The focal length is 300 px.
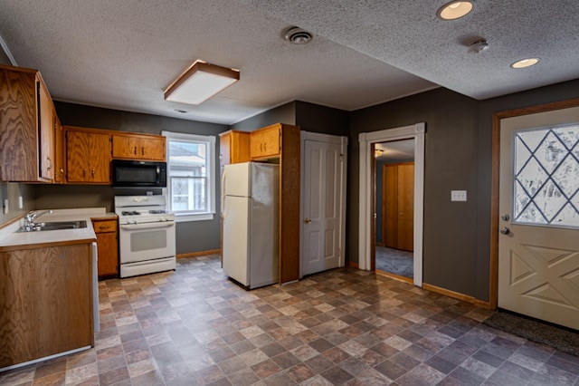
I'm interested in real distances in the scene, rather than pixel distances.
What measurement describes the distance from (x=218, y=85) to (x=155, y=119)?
7.96 feet

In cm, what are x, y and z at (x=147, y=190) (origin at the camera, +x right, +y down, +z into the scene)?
(-246, -4, 511)

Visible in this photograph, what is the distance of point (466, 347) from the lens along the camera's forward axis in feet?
8.14

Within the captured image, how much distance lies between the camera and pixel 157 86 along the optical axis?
3740mm

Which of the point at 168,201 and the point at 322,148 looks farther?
the point at 168,201

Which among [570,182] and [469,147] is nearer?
[570,182]

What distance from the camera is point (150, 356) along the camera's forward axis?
236cm

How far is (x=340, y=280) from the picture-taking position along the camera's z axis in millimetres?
4199

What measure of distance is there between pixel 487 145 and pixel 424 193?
90 cm

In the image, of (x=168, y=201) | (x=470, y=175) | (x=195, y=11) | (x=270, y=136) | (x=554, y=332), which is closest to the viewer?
(x=195, y=11)

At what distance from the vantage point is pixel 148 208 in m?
5.06

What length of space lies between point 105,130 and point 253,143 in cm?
235

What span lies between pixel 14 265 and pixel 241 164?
2418mm

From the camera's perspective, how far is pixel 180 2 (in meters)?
2.00

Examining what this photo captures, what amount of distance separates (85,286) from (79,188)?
284 centimetres

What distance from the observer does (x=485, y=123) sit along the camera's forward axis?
3260 millimetres

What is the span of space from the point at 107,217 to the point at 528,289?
525 cm

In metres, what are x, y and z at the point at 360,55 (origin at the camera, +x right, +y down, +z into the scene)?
(0.67, -1.29, 2.79)

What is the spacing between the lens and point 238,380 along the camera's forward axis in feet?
6.81

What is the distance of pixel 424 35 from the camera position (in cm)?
191

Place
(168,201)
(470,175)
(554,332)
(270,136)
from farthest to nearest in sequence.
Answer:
(168,201), (270,136), (470,175), (554,332)

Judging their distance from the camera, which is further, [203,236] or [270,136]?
[203,236]

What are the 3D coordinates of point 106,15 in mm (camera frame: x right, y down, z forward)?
(-1344, -1297, 2170)
